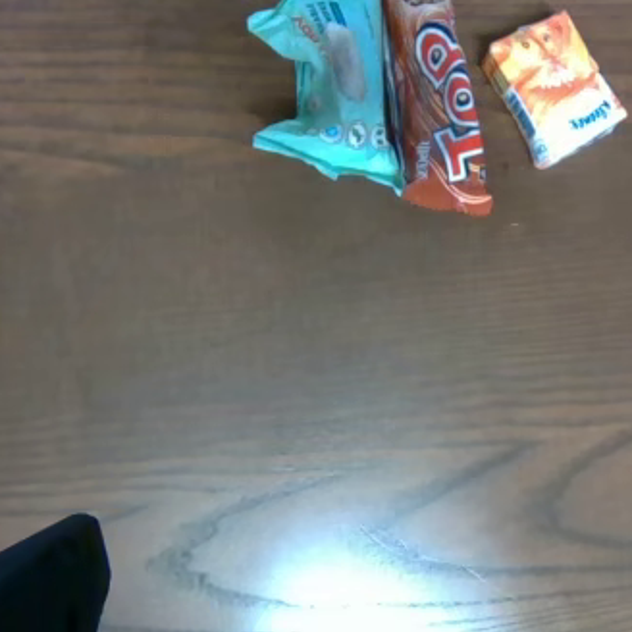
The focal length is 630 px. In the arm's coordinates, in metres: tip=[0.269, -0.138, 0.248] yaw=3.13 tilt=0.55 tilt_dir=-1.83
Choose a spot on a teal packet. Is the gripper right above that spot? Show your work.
Teal packet: at (324, 31)
Spot straight below the gripper: (326, 426)
Error right in the image: about -0.007 m
Error up in the image: about 0.202 m
Image right, in the arm's axes = (cos(yaw), sin(yaw)) = (cos(3.13), sin(3.13)) = (-1.000, 0.012)
Image up, in the arm's axes = (-sin(yaw), cos(yaw)) = (-0.012, -1.000)
Move = error right * image right + error up * image up = -0.007 * (-1.000, 0.012) + 0.202 * (-0.012, -1.000) = (0.005, -0.202) m
New position = tip + move = (0.269, -0.138) + (0.005, -0.202) = (0.274, -0.340) m
Length of the move = sqrt(0.005^2 + (-0.202)^2) = 0.202 m
Lined up (within 0.02 m)? 0.202 >= 0.02, so no
